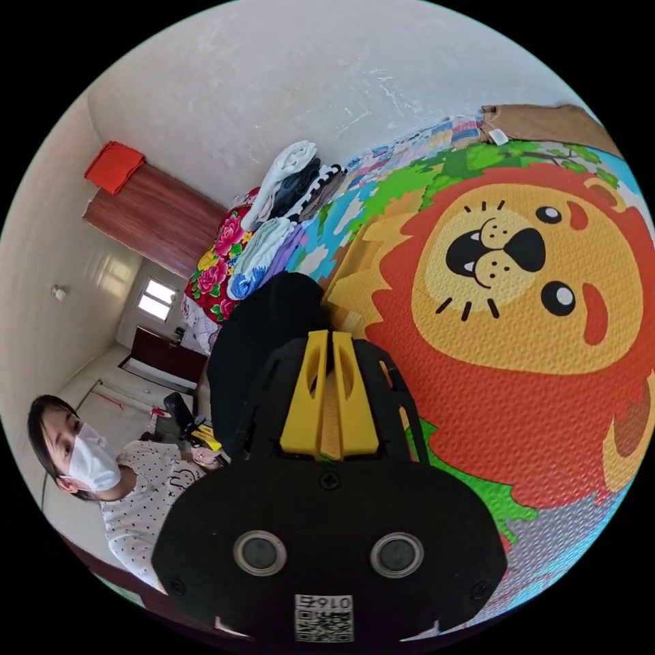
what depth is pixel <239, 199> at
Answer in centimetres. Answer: 119.5 centimetres
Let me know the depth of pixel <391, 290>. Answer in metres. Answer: 0.249 metres
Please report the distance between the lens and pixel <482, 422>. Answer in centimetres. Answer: 11.0 centimetres
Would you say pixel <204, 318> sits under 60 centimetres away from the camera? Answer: nope
